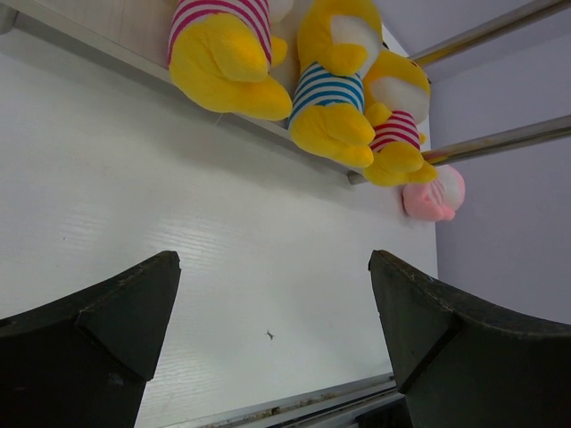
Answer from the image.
The distance from the camera to the striped pink toy seen at (252, 12) is 241 mm.
In this image, the striped pink toy seen at (252, 12) sits on the gripper's left.
